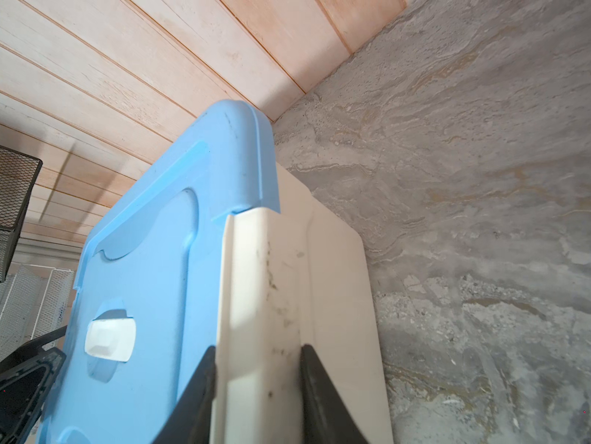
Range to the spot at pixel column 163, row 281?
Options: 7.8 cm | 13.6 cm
13.6 cm
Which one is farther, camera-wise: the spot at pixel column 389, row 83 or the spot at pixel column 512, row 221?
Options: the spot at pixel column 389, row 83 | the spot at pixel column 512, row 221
the spot at pixel column 389, row 83
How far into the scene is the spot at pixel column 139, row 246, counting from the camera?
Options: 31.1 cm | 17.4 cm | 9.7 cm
17.4 cm
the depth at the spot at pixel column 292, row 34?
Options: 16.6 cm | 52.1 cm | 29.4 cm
29.4 cm
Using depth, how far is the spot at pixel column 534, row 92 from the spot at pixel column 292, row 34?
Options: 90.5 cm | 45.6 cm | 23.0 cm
23.0 cm
